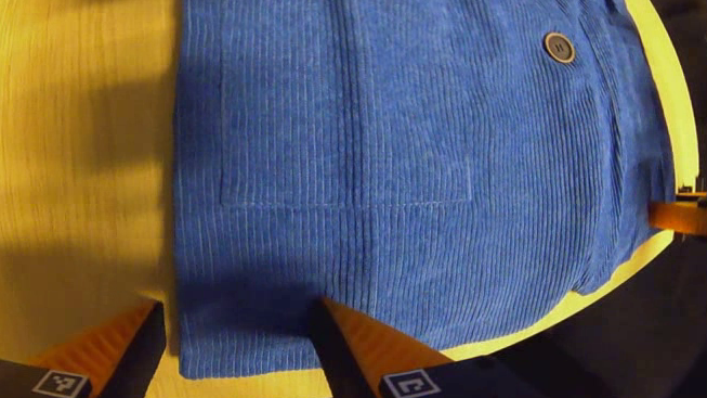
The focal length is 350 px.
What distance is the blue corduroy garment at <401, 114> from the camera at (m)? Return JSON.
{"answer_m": 0.145}
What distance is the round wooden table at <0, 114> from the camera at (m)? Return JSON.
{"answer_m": 0.088}
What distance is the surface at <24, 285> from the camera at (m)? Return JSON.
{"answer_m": 0.100}
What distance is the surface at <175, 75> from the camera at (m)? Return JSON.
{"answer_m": 0.116}
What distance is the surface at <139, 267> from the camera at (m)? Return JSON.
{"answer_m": 0.118}
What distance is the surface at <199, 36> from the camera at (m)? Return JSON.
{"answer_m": 0.116}
